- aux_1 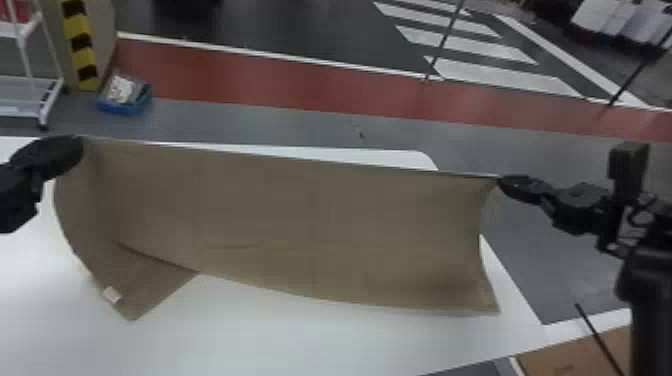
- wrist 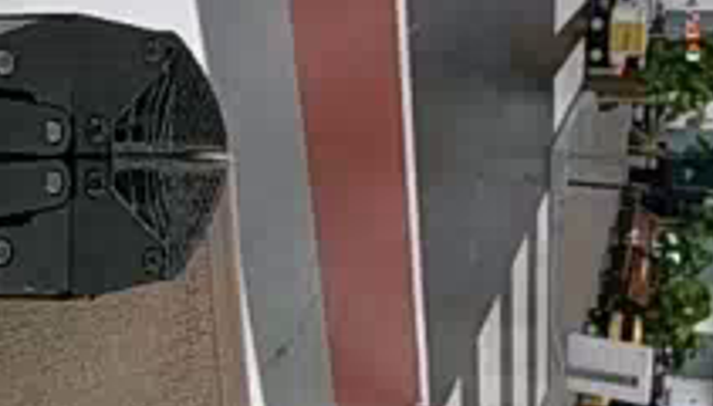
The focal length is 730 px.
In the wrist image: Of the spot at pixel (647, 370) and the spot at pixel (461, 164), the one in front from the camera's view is the spot at pixel (461, 164).
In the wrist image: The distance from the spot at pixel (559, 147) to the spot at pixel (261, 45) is 5.07 meters.
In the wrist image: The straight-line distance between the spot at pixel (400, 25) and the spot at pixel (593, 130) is 6.10 meters.
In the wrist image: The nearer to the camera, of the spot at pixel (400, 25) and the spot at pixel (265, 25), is the spot at pixel (265, 25).
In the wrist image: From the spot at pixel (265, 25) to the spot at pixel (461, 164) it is 2.12 meters.
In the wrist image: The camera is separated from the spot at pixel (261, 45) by 2.07 meters.
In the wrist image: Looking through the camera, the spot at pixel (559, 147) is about 6.66 meters away.
